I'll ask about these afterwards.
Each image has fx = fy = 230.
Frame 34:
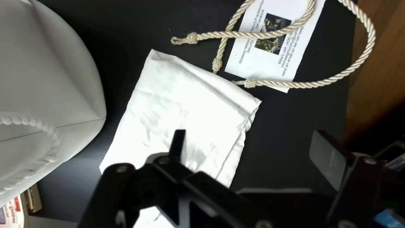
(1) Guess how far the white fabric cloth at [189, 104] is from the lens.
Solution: ~0.460 m.
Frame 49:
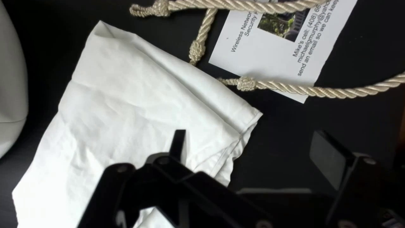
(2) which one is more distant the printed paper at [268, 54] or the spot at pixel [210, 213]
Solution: The printed paper at [268, 54].
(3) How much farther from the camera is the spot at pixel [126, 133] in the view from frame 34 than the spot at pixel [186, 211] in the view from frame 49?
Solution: 0.384 m.
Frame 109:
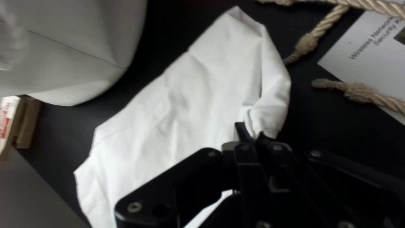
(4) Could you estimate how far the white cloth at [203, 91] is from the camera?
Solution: ~0.266 m.
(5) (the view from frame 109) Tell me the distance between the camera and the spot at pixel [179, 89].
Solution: ~0.282 m.
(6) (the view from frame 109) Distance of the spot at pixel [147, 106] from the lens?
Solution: ~0.302 m.
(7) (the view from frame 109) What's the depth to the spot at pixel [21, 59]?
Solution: ~0.239 m.
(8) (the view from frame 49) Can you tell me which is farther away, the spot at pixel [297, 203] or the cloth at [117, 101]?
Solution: The cloth at [117, 101].
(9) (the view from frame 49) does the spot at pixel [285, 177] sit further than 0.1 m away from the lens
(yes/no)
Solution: Yes.
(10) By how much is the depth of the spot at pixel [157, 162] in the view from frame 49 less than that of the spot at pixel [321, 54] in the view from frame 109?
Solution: 0.150 m.
